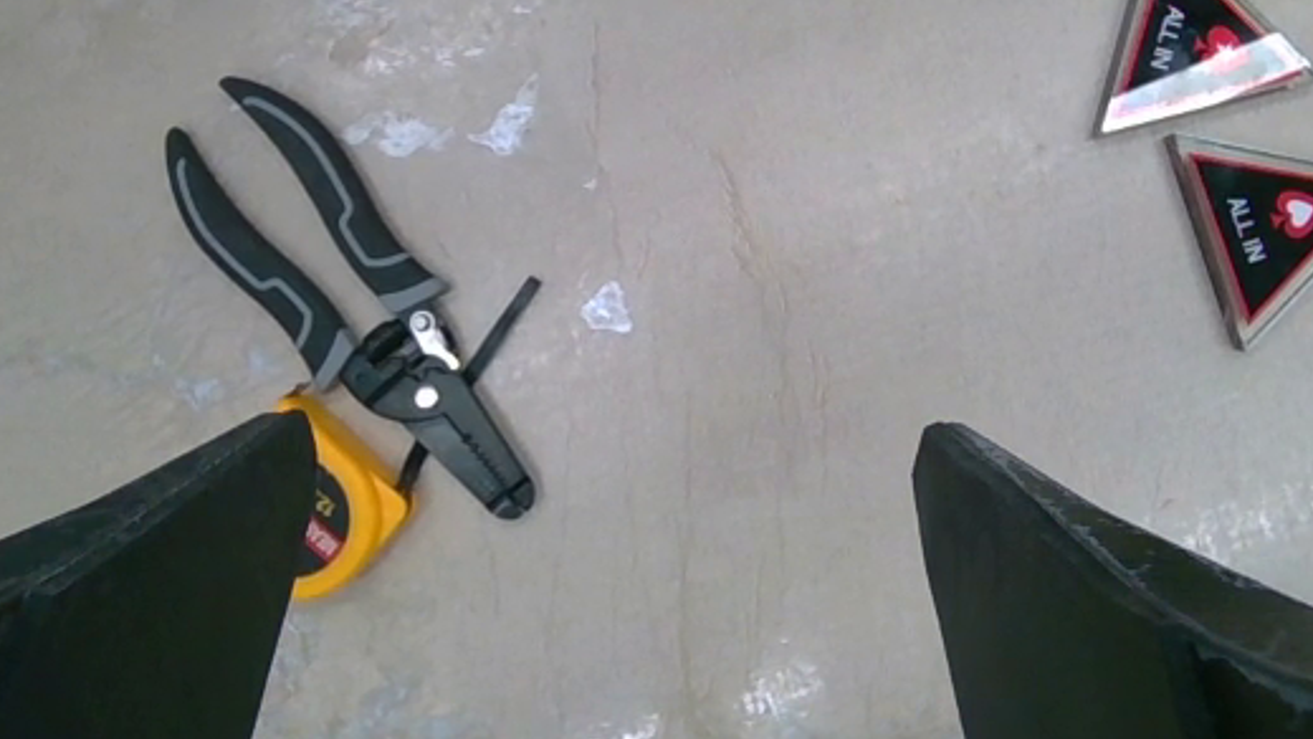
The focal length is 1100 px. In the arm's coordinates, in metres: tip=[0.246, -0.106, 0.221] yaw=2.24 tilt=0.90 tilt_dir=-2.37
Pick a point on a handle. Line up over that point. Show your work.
Handle: pixel (403, 284)
Spot straight below the gripper: (722, 370)
Error right in the picture: about -0.105 m
Error up in the picture: about 0.028 m
Picture right, in the arm's axes = (cos(yaw), sin(yaw)) = (cos(2.24), sin(2.24)) = (-0.620, 0.784)
Picture up, in the arm's axes = (-sin(yaw), cos(yaw)) = (-0.784, -0.620)
Move = error right * picture right + error up * picture up = -0.105 * (-0.620, 0.784) + 0.028 * (-0.784, -0.620) = (0.043, -0.100) m
Goal = tip + move = (0.246, -0.106) + (0.043, -0.100) = (0.289, -0.206) m
Distance to move = sqrt(0.043^2 + (-0.100)^2) = 0.109 m
Already lined up (within 0.02 m)? 0.109 >= 0.02, so no
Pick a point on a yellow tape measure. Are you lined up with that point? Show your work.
Yellow tape measure: pixel (357, 517)
Spot straight below the gripper: (722, 370)
Error right in the picture: about -0.116 m
Error up in the picture: about -0.047 m
Picture right, in the arm's axes = (cos(yaw), sin(yaw)) = (cos(2.24), sin(2.24)) = (-0.620, 0.784)
Picture up, in the arm's axes = (-sin(yaw), cos(yaw)) = (-0.784, -0.620)
Move = error right * picture right + error up * picture up = -0.116 * (-0.620, 0.784) + (-0.047) * (-0.784, -0.620) = (0.109, -0.062) m
Goal = tip + move = (0.246, -0.106) + (0.109, -0.062) = (0.355, -0.168) m
Distance to move = sqrt(0.109^2 + (-0.062)^2) = 0.125 m
Lined up (within 0.02 m)? 0.125 >= 0.02, so no
